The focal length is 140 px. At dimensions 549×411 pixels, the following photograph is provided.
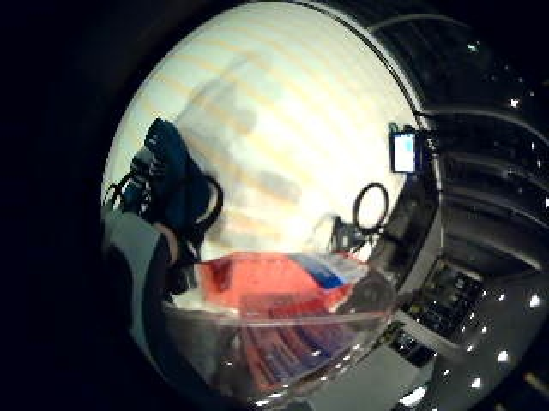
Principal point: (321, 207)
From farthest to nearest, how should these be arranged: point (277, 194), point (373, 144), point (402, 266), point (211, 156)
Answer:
1. point (402, 266)
2. point (373, 144)
3. point (277, 194)
4. point (211, 156)

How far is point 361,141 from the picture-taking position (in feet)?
1.047

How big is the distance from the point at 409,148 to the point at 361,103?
18.7 cm

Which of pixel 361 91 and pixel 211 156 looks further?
pixel 361 91

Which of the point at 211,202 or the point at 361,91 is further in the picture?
the point at 361,91

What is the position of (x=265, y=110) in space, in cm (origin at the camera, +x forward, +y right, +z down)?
(19.7, -10.1, -17.2)

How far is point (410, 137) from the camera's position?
32.3 cm

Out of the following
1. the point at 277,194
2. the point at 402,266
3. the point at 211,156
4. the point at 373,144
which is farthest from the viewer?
the point at 402,266

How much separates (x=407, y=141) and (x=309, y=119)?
0.960 feet

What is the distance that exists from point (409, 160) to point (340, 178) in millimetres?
231

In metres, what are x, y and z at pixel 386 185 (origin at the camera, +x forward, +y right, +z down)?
(0.412, 0.205, -0.068)

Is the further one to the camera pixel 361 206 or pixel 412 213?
pixel 412 213

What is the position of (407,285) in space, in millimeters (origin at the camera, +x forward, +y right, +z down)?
(931, 728, 665)

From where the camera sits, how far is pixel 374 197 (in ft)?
1.287

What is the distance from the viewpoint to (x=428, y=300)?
1.332 m

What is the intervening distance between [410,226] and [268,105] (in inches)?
73.14

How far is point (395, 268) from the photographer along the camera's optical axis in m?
1.379

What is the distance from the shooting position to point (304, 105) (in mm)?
229

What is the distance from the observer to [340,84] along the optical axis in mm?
250

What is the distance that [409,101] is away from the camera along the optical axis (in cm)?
52.6

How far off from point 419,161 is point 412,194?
4.790 ft

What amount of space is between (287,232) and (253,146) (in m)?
0.175

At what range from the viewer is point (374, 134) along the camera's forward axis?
1.107 ft
